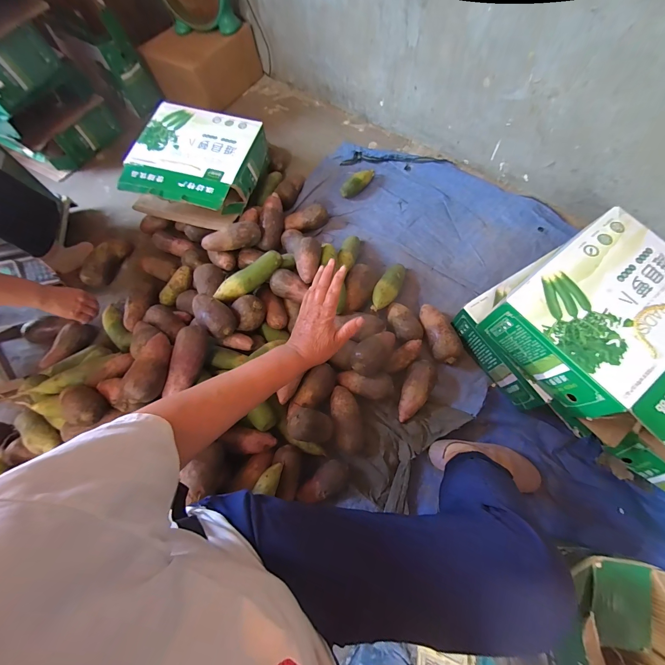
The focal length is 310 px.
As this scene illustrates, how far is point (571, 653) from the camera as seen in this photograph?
31.3cm

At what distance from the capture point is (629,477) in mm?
684

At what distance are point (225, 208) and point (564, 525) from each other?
116.6 cm

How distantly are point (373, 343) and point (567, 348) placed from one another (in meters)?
0.36

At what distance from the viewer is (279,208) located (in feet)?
3.12

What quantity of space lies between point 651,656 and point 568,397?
0.35 meters

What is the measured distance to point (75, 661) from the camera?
0.391ft

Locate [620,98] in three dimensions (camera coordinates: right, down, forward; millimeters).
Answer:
(662, -539, 711)

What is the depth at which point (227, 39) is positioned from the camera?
45.07 inches

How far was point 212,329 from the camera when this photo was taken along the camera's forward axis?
720mm

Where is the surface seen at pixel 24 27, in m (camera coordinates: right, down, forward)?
(-0.895, -0.886, 0.900)

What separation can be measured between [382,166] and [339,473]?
1.00 meters

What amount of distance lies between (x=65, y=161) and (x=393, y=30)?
1227mm

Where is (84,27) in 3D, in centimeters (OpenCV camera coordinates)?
(-82.5, -101.4, 102.9)

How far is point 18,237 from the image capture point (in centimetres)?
81.1

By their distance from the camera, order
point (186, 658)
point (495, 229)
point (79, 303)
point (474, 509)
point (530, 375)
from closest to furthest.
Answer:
point (186, 658) < point (474, 509) < point (530, 375) < point (79, 303) < point (495, 229)

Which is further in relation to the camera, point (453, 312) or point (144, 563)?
point (453, 312)

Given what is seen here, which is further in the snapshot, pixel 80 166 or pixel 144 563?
pixel 80 166

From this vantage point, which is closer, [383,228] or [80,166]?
[383,228]

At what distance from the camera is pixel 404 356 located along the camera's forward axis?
783 millimetres

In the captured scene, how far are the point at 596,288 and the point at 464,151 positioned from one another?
684 millimetres

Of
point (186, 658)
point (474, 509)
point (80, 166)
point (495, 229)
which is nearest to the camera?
point (186, 658)

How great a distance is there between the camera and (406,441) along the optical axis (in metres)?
0.73
